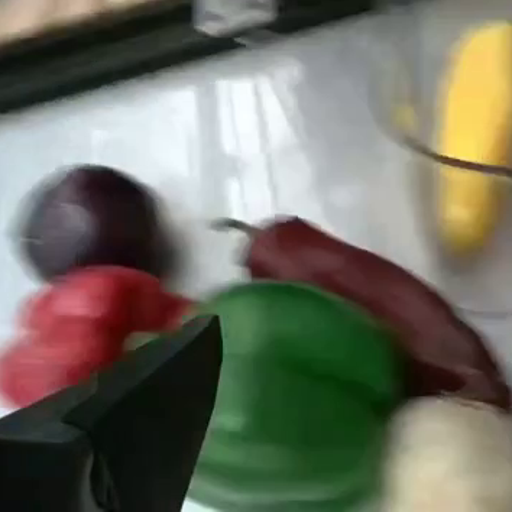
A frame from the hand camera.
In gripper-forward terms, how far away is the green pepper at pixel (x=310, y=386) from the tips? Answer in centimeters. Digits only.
1.5
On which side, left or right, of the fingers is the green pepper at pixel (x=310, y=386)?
left
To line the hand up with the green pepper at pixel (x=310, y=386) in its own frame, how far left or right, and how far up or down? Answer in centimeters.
left: 1.4, then down: 2.4
